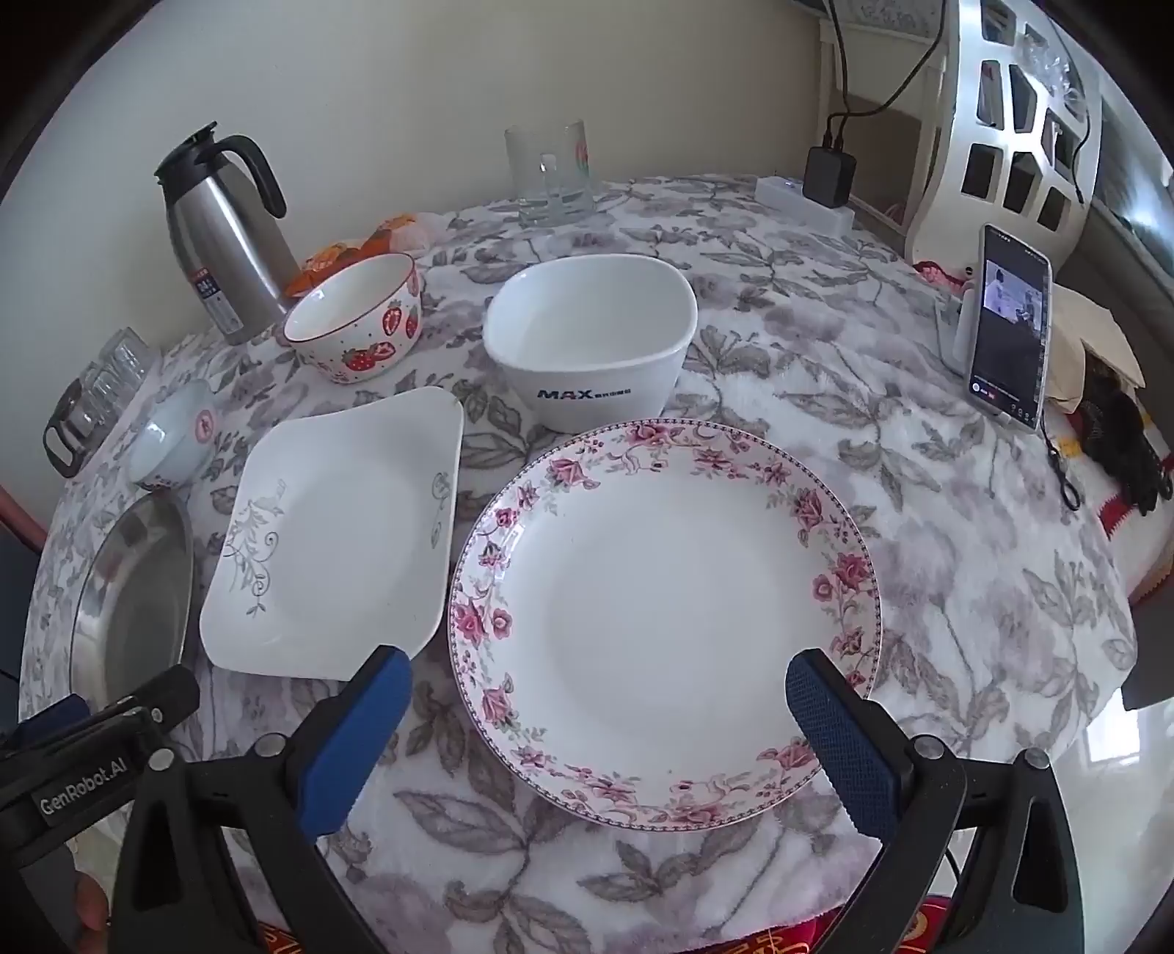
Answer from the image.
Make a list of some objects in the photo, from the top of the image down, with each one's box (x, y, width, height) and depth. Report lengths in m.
- clear glass cup: [505, 120, 89, 106], 0.327 m
- black power adapter: [802, 145, 54, 63], 0.315 m
- white power strip: [755, 176, 100, 61], 0.371 m
- orange plastic bag: [285, 214, 157, 84], 0.367 m
- small white bowl: [283, 252, 137, 132], 0.243 m
- small white bowl: [484, 254, 214, 179], 0.284 m
- square white plate: [200, 387, 264, 293], 0.223 m
- round floral plate: [448, 419, 433, 412], 0.194 m

